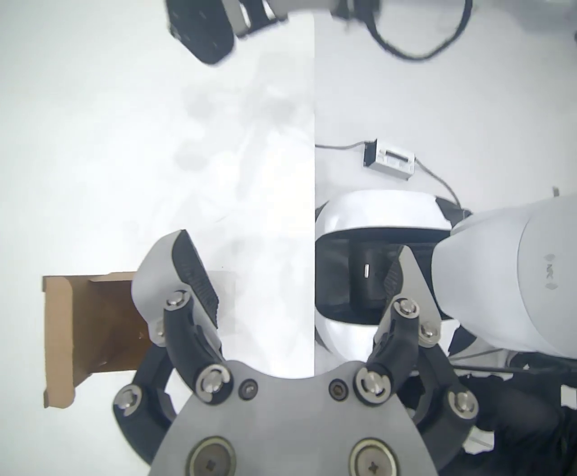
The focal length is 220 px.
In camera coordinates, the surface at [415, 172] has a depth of 1208 mm.
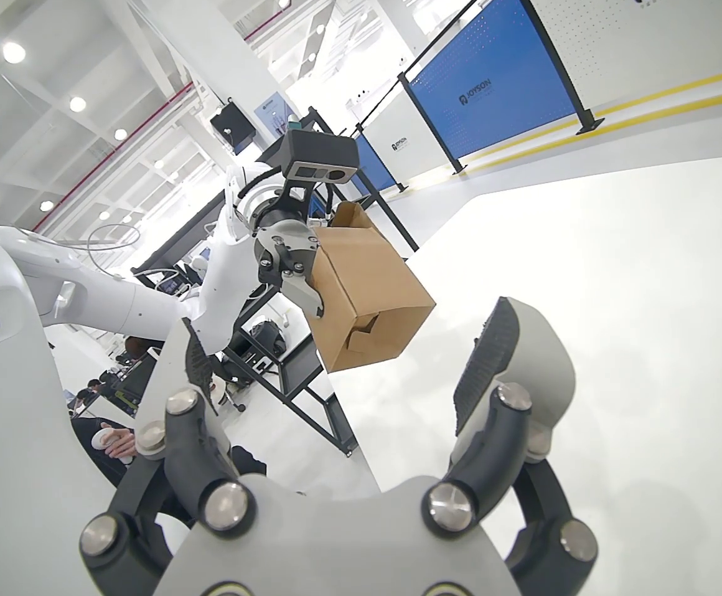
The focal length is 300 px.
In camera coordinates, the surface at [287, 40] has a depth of 4148 mm.
